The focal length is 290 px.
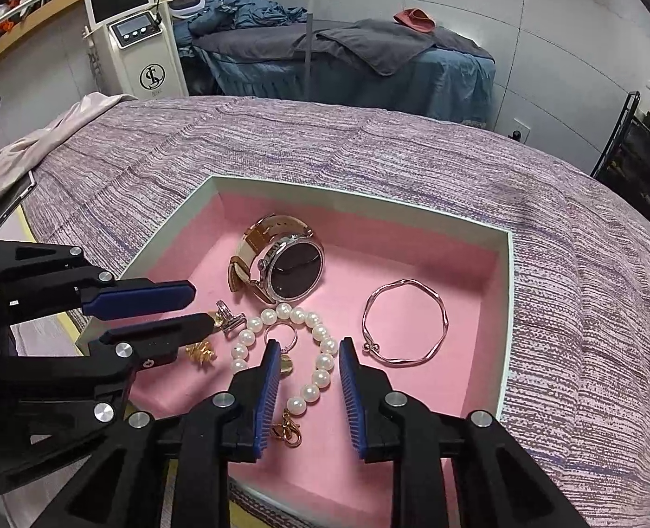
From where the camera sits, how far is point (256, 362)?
0.15m

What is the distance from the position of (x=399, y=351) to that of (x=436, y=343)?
0.072 ft

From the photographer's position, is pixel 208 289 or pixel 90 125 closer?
pixel 208 289

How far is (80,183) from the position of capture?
27.6cm

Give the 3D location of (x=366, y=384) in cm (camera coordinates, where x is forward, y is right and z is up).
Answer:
(8.8, 1.4, -4.0)

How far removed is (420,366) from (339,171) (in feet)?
0.59

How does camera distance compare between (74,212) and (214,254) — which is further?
(74,212)

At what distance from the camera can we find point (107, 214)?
243 mm

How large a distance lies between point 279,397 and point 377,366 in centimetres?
5.5

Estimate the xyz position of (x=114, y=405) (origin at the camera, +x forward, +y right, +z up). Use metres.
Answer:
(0.068, -0.071, -0.048)

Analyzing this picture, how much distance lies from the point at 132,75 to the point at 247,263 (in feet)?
4.58

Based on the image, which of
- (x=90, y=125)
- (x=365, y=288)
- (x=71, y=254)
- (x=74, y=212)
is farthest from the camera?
(x=90, y=125)

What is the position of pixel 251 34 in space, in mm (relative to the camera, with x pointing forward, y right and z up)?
(975, -326, 1078)

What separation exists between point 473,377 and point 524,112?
1255 millimetres

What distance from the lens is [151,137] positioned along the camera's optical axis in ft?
1.12

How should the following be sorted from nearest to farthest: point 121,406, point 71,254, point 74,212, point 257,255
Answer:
point 121,406 < point 71,254 < point 257,255 < point 74,212

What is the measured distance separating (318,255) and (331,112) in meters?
0.27

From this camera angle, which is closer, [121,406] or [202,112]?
[121,406]

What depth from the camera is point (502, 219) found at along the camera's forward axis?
0.640 ft

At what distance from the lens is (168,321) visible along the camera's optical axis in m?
0.11

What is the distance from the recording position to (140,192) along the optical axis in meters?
0.26

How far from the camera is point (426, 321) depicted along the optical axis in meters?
0.15

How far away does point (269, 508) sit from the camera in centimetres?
9.8
